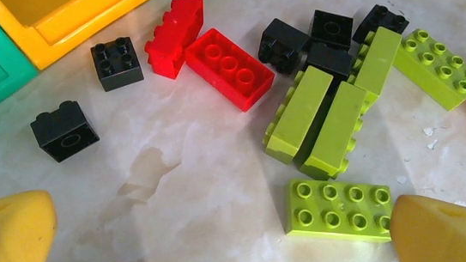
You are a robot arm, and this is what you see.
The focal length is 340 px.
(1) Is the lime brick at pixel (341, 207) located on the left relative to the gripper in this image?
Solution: no
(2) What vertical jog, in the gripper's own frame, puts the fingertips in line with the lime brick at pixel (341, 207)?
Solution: down by 8.3 centimetres
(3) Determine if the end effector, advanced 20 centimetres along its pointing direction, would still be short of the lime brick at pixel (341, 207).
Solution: no
